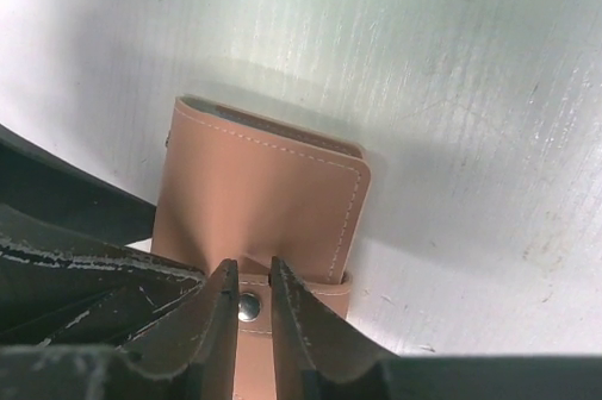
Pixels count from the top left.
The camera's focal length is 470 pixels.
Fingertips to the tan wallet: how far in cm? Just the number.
2.6
